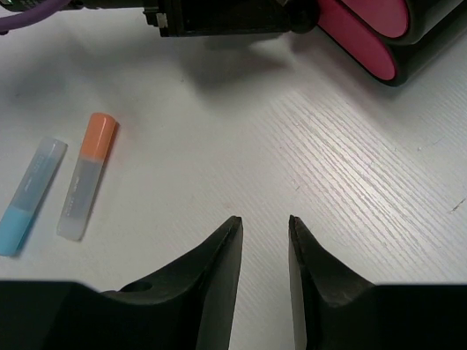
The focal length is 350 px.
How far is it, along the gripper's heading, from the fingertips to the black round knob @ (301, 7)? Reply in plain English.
Projected onto the approach axis, the distance from the fingertips to the black round knob @ (301, 7) comes to 19.2 cm.
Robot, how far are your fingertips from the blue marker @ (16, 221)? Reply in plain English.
Right now, the blue marker @ (16, 221) is 29.2 cm from the gripper tips.
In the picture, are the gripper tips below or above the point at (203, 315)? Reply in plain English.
In the picture, the gripper tips are above the point at (203, 315).
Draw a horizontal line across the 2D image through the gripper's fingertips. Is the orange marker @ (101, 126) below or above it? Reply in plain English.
The orange marker @ (101, 126) appears above the gripper's fingertips in the 2D image.
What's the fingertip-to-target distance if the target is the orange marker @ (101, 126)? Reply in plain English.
Distance from the fingertips to the orange marker @ (101, 126): 23.9 cm.
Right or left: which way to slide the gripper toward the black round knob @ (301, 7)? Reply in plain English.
With the gripper as reference, the black round knob @ (301, 7) sits to the right.
